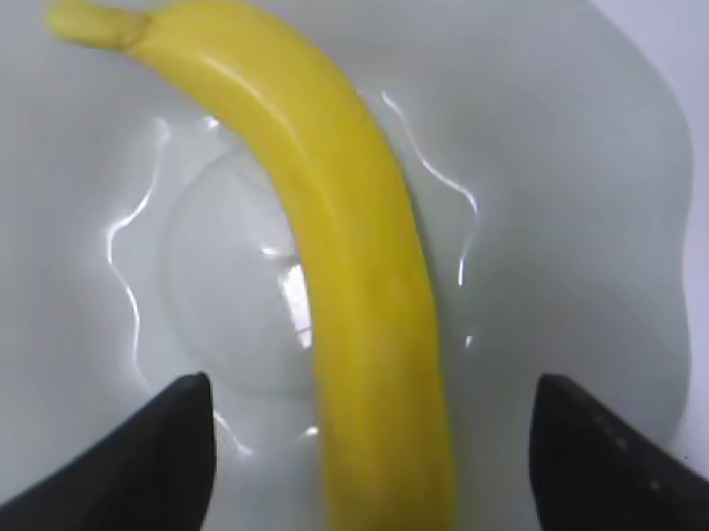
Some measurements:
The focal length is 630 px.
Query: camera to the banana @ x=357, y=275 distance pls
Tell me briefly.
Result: Roughly 168 mm from the viewpoint.
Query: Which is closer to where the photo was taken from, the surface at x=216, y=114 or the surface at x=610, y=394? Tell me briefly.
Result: The surface at x=610, y=394, by the look of it.
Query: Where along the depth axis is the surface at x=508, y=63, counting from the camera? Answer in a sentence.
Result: The camera is 169 mm from the surface at x=508, y=63.
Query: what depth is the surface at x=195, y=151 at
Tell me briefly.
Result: Depth: 211 mm.
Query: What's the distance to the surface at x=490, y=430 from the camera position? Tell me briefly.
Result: Depth: 199 mm.
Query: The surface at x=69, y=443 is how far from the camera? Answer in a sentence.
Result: Its depth is about 197 mm.
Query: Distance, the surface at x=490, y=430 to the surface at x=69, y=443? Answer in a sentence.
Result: That's roughly 130 mm.
